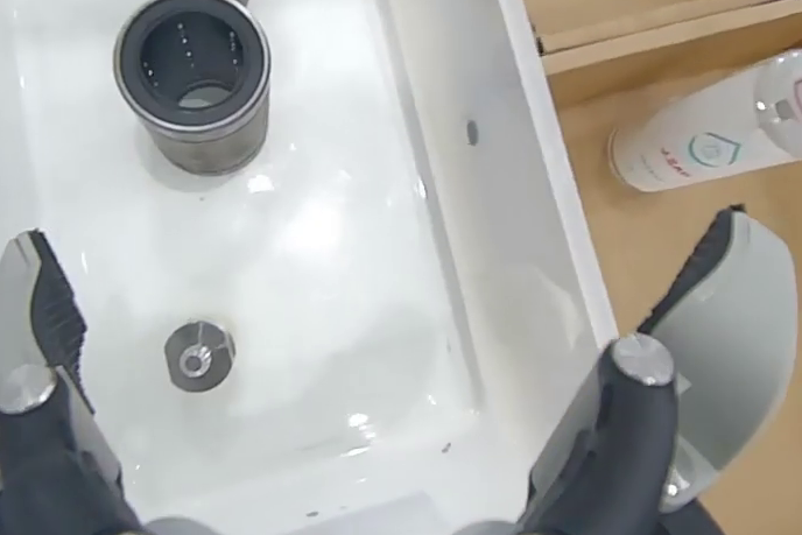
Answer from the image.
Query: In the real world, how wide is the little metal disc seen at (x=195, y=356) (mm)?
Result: 23
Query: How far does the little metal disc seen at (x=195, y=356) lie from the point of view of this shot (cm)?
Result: 19.3
